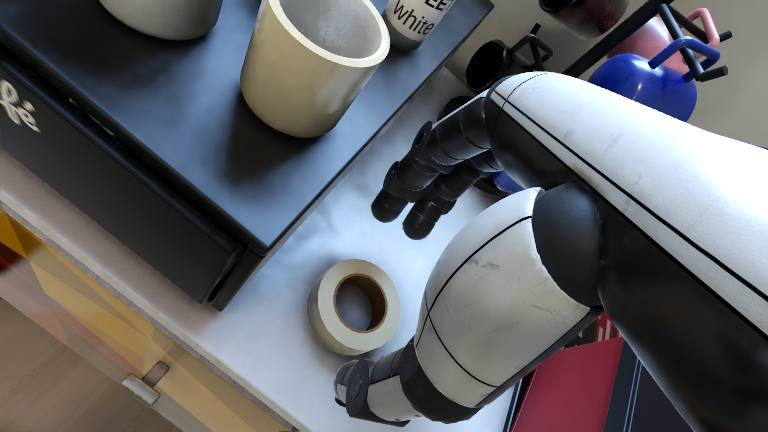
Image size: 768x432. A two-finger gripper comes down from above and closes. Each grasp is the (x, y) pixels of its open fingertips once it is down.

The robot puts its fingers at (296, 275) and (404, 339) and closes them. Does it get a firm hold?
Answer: No

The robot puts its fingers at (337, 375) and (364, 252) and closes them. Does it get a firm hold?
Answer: Yes

